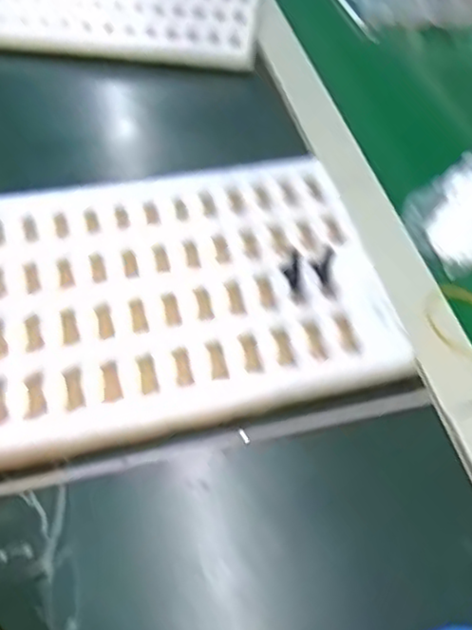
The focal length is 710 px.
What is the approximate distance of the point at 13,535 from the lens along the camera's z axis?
0.380m

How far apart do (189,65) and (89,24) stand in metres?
0.104

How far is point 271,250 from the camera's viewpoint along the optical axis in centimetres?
47.9

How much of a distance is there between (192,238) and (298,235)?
73mm

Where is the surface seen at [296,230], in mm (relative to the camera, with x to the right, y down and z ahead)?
(42, -58, 487)

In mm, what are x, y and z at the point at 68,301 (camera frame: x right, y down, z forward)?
(-103, -9, 454)

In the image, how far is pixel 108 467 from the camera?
1.330 ft

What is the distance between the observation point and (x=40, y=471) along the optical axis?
400mm

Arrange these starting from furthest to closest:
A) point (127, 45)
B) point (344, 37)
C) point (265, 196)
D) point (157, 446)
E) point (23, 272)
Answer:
1. point (344, 37)
2. point (127, 45)
3. point (265, 196)
4. point (23, 272)
5. point (157, 446)

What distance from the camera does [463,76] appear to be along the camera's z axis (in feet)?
2.616

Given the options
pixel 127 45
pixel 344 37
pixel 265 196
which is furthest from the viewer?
pixel 344 37

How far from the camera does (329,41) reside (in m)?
0.899

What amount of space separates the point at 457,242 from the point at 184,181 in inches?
8.17

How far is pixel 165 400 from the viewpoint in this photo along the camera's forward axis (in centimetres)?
41.2

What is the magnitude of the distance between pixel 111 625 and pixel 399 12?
0.644m

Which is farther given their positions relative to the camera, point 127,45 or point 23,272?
point 127,45

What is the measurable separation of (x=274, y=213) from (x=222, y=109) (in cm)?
23.1

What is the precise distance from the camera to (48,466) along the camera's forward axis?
40.1 centimetres

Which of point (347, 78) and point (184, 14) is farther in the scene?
point (347, 78)

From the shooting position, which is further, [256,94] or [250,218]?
[256,94]

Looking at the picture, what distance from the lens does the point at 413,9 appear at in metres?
0.719

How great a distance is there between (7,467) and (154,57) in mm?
414

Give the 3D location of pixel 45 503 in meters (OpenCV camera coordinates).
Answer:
(-0.098, 0.095, 0.394)
